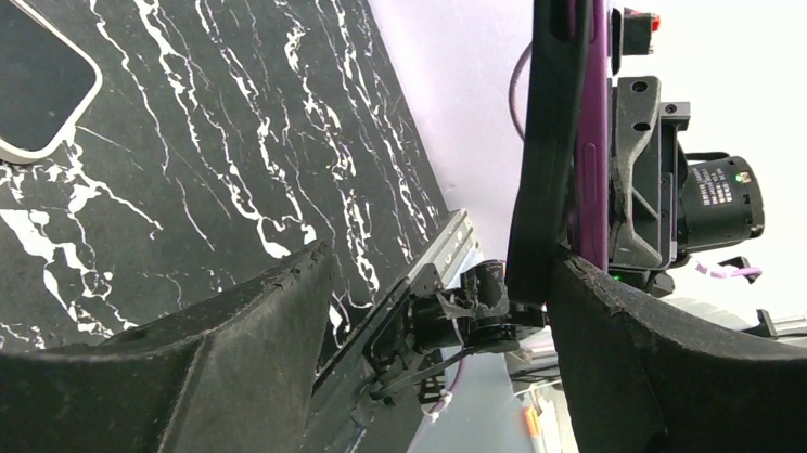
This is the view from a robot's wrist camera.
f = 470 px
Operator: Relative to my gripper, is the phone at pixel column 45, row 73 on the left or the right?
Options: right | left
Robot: left
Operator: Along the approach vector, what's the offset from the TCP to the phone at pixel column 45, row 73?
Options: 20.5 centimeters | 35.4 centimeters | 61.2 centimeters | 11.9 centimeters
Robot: 11.9 centimeters
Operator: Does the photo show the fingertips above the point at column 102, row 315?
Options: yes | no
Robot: yes
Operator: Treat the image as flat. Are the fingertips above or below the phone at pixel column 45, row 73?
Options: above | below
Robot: below
